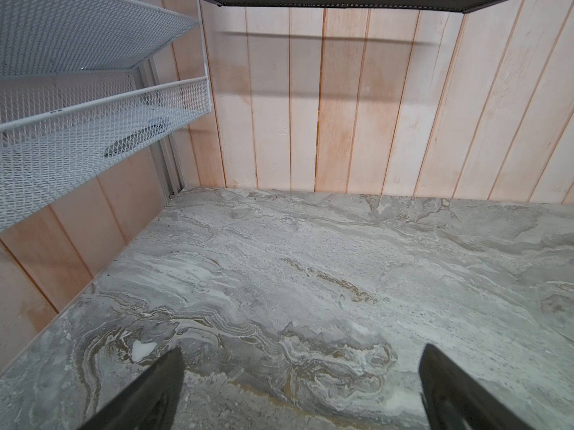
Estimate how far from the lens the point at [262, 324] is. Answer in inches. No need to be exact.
9
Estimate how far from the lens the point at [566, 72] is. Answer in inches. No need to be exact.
14
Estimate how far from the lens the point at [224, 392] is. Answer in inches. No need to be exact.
8
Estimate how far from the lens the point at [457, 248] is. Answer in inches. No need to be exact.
13
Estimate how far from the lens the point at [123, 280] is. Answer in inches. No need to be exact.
12
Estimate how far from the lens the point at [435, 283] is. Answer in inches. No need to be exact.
11
